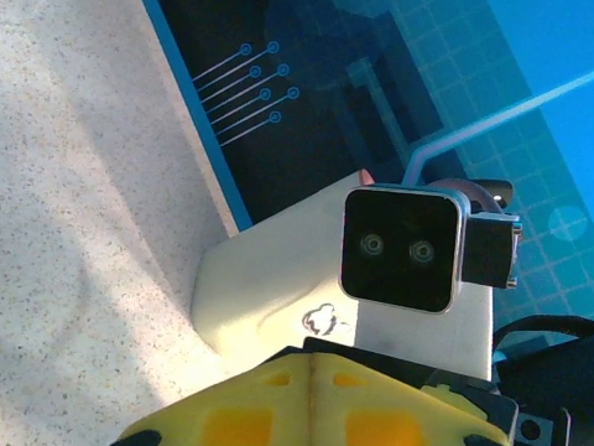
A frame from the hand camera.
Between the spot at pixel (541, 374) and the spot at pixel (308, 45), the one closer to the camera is the spot at pixel (541, 374).
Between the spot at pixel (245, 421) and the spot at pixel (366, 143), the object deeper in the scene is the spot at pixel (366, 143).
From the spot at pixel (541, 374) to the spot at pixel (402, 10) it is 54cm.
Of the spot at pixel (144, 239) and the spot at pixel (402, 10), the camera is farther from the spot at pixel (402, 10).
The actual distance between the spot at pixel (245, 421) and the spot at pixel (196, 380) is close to 40cm.
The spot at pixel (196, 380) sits 45cm from the camera.
